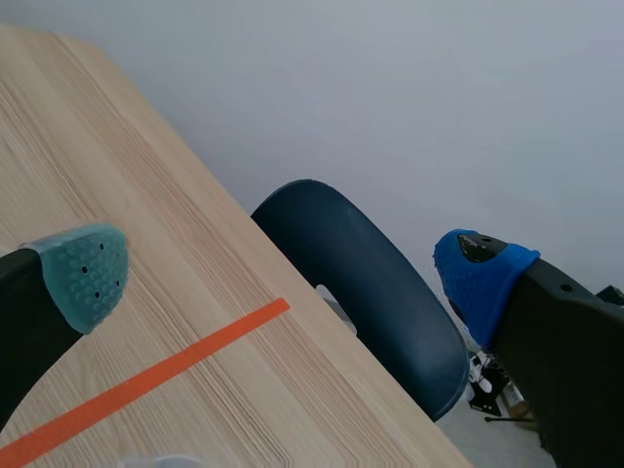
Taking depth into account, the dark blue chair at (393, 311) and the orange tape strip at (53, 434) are 0.439 m apart.
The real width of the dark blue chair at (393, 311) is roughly 0.130 m.
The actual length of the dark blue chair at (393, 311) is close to 0.423 m.
